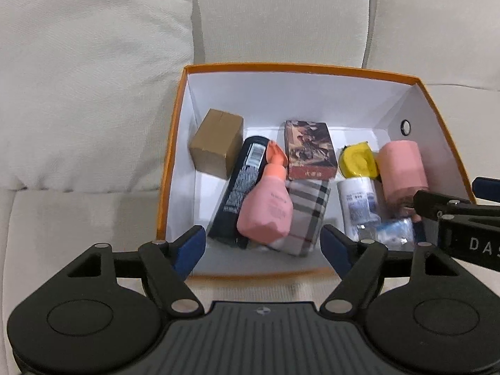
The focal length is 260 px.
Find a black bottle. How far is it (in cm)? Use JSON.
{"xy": [242, 186], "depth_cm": 28.6}
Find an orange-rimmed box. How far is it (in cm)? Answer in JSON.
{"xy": [170, 158], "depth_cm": 20.9}
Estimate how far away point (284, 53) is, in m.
0.449
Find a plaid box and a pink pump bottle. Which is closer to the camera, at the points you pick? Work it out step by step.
Plaid box: at (305, 214), depth ~ 28.1 cm
Pink pump bottle: at (267, 207), depth ~ 24.3 cm
Depths: 24.3 < 28.1
Closer: pink pump bottle
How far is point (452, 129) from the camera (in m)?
0.410
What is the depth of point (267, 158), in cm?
29.8
